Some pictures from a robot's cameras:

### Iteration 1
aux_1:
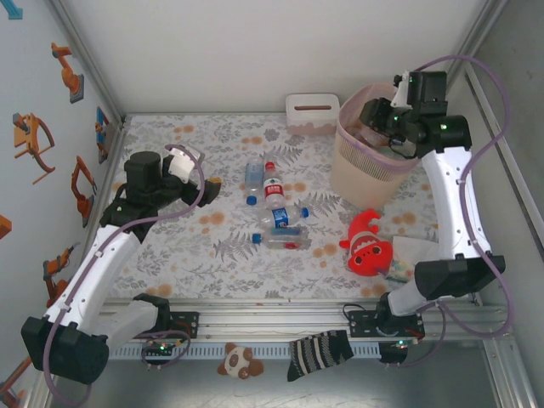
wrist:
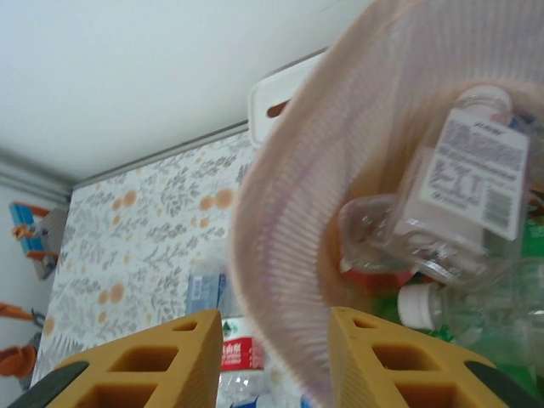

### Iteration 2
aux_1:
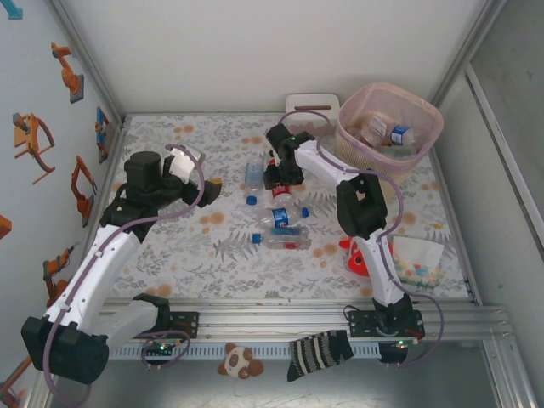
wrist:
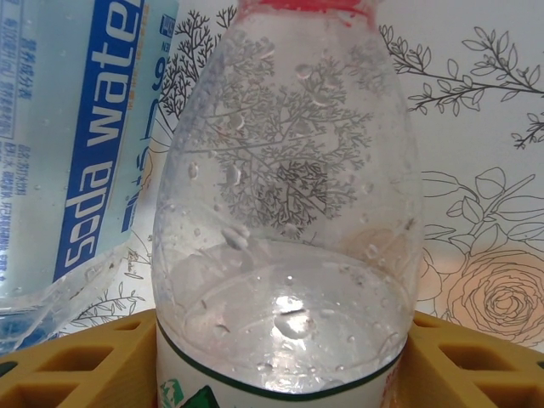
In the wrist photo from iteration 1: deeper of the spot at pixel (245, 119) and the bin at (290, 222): The spot at pixel (245, 119)
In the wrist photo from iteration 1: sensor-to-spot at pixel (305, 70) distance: 48.7 centimetres
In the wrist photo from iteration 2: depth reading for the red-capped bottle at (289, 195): 11.2 centimetres
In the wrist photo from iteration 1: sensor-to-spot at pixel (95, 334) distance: 65.0 centimetres
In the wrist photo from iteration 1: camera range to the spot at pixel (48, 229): 86.1 centimetres
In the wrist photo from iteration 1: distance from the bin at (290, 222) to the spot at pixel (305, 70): 34.8 centimetres
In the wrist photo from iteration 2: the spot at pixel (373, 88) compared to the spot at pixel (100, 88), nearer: The spot at pixel (100, 88)
